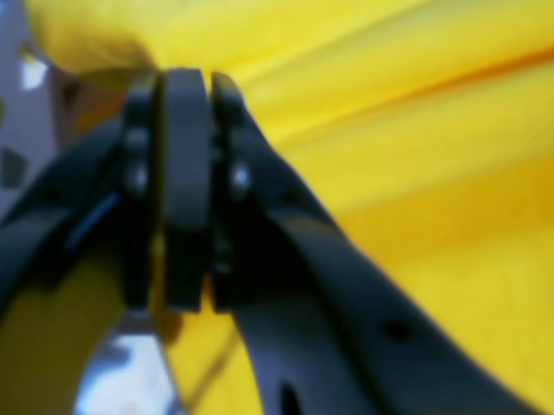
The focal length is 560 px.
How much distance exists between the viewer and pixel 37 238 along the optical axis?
0.074m

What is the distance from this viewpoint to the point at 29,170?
162mm

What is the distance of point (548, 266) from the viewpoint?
0.598ft

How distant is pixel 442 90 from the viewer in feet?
0.544

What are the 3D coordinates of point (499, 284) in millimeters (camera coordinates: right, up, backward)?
(64, -22, -181)

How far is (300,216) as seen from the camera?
0.289 feet

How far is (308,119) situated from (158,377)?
9.2 cm

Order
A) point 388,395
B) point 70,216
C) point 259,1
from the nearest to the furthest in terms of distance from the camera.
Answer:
point 388,395 < point 70,216 < point 259,1

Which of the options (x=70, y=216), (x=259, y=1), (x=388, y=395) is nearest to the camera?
(x=388, y=395)

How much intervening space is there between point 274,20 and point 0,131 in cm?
8.8

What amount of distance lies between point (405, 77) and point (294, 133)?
0.035 metres

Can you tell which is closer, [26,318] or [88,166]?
[26,318]

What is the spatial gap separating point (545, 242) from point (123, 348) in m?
0.129

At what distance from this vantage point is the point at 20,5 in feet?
0.510

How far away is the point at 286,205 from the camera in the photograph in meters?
0.090

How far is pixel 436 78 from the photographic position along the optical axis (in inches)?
6.49

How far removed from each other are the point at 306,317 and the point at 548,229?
12.9cm

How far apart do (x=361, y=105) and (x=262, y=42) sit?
0.034 metres

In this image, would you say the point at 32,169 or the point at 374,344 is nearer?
the point at 374,344

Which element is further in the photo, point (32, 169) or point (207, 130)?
point (32, 169)

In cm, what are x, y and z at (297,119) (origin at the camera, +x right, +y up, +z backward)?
(0.5, 2.4, -15.4)

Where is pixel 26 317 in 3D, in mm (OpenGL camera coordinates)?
(-31, -14, -68)

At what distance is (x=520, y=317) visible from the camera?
183mm
